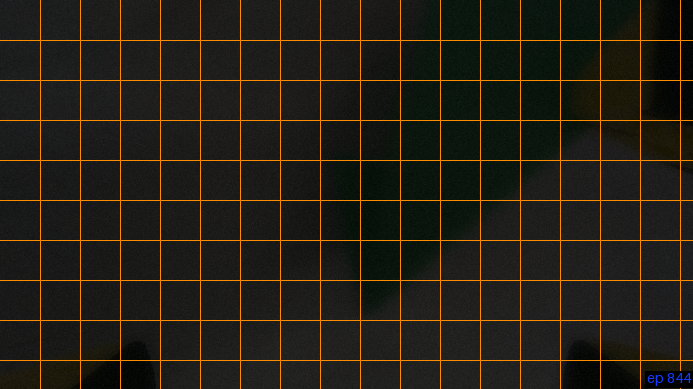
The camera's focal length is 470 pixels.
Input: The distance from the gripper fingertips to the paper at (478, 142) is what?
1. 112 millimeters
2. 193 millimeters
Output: 1.
